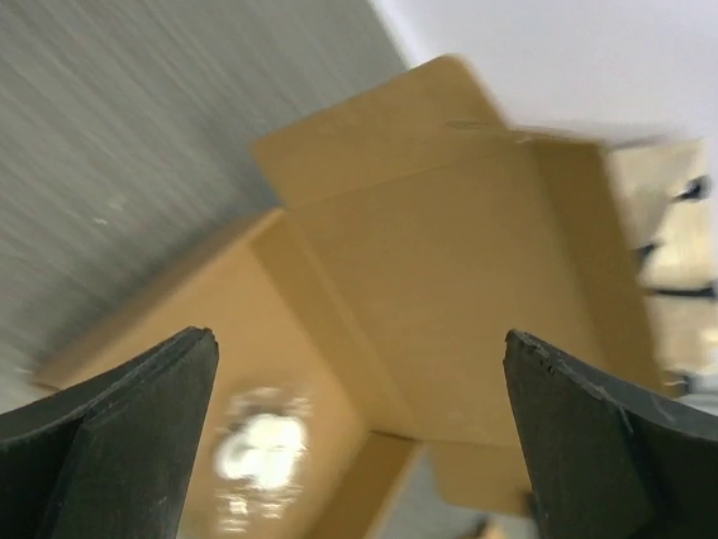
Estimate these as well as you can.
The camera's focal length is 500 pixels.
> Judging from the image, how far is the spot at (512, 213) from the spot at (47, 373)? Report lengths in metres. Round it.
0.28m
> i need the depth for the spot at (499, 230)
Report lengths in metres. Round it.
0.29m
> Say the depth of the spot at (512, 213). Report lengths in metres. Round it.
0.28m
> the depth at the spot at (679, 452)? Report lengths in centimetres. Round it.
7cm
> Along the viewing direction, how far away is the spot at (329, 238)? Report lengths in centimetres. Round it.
36cm
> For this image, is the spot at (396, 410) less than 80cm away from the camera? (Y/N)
Y
